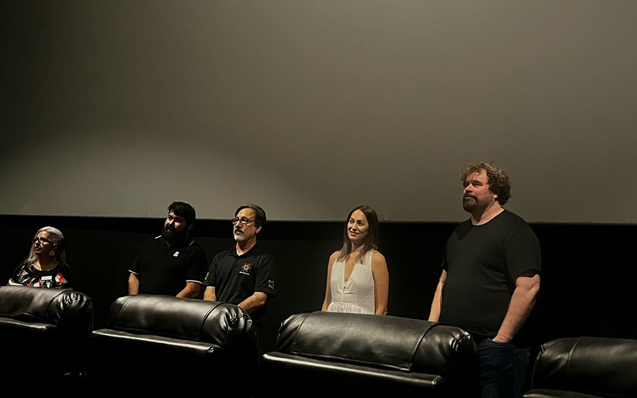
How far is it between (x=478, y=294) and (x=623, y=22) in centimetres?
151

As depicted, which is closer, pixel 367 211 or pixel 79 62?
pixel 367 211

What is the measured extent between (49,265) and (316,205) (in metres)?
1.81

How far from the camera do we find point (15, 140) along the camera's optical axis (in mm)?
5758

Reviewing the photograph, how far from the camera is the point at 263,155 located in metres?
4.47

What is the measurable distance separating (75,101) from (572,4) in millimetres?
3871

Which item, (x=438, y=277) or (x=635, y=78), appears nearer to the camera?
(x=635, y=78)

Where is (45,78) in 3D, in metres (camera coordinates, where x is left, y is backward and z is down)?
(2.31, -5.66, -1.02)

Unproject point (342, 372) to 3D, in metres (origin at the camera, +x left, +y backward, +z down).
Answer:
(-0.04, -1.21, 0.31)

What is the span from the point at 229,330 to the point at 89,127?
4323mm

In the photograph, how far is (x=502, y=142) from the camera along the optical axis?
140 inches

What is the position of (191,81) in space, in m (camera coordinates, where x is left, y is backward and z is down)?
(0.92, -4.86, -0.85)

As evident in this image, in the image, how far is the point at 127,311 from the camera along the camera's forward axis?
63.6 inches

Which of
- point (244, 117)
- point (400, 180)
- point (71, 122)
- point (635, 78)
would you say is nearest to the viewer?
point (635, 78)

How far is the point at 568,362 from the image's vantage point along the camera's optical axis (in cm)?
108

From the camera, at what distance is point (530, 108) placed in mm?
3477

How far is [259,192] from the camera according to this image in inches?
177

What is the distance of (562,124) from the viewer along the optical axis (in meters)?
3.39

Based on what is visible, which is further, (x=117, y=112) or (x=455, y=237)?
(x=117, y=112)

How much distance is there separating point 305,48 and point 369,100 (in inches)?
24.3

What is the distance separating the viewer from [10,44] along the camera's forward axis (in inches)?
232

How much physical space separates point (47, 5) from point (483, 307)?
15.2 feet

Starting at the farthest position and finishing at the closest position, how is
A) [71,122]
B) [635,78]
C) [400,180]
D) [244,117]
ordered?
1. [71,122]
2. [244,117]
3. [400,180]
4. [635,78]
